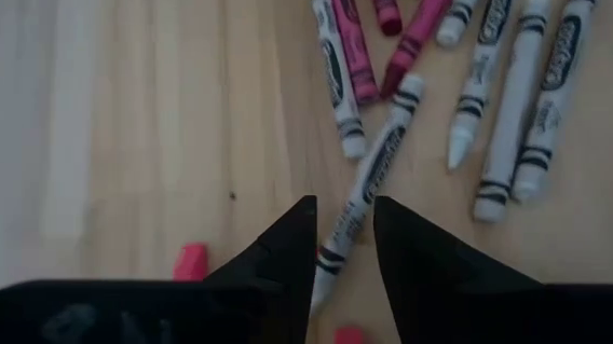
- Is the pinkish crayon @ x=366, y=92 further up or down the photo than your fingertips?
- The pinkish crayon @ x=366, y=92 is further up in the photo.
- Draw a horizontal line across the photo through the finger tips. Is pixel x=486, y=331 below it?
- Yes.
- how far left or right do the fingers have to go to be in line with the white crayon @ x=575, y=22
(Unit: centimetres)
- Looks like 7.7 cm to the right.
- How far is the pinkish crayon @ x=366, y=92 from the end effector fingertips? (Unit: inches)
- Estimated at 1.8 in.
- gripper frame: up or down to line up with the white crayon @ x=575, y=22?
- Move up.
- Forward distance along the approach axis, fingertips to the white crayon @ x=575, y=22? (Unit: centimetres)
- It's 2.8 cm.
